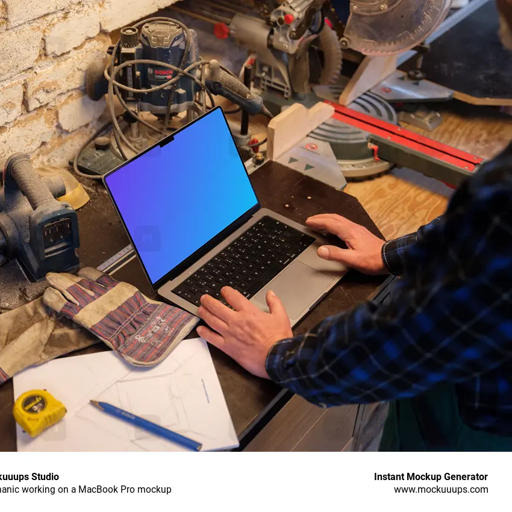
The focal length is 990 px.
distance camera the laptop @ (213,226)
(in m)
1.707 metres.
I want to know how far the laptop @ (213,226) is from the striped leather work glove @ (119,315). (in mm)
253 millimetres.
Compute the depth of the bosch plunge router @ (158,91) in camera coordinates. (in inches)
72.9 inches.
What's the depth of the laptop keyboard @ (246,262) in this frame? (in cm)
168.6 centimetres.
